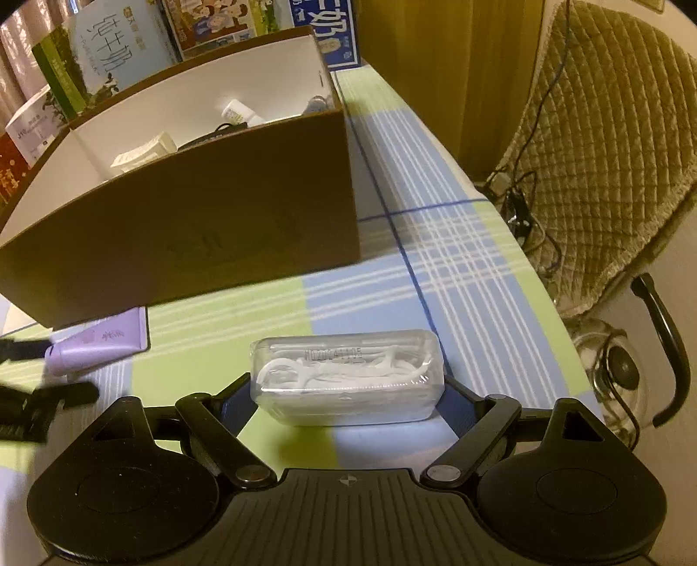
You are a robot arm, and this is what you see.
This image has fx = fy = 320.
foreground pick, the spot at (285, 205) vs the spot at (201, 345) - the spot at (285, 205)
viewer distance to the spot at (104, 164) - 335 mm
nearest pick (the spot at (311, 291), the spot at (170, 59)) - the spot at (311, 291)
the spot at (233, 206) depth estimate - 168 mm
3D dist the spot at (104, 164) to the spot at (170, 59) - 187 mm
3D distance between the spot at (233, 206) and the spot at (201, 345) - 104 mm
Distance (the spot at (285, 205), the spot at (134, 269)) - 121 mm
